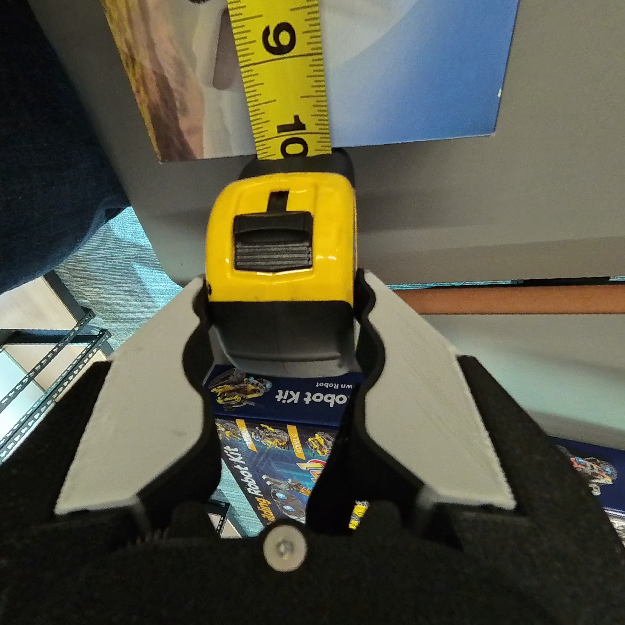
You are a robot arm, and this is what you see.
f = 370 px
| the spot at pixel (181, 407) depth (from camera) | 7.6 centimetres |
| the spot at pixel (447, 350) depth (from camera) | 9.6 centimetres |
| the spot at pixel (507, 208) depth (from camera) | 24.1 centimetres |
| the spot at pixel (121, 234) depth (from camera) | 119.7 centimetres |
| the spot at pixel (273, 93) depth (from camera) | 13.7 centimetres |
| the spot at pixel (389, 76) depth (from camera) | 13.0 centimetres |
